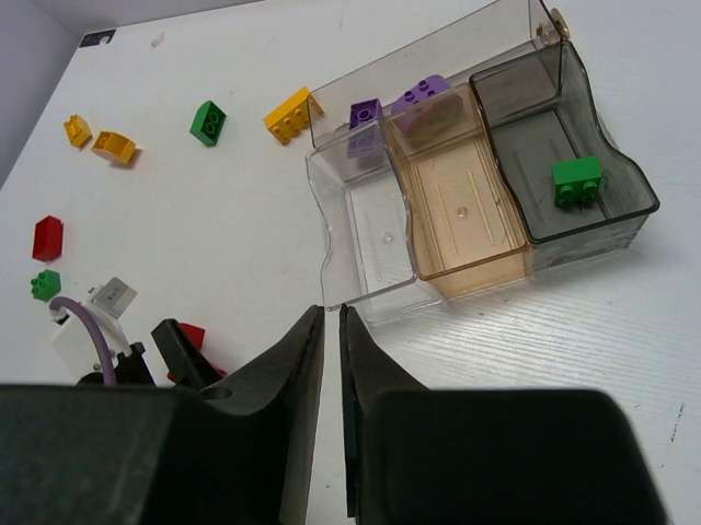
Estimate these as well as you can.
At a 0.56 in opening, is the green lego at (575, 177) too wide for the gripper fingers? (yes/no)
Yes.
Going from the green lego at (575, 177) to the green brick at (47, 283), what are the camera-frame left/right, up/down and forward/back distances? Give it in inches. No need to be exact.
24 in left, 4 in down, 11 in forward.
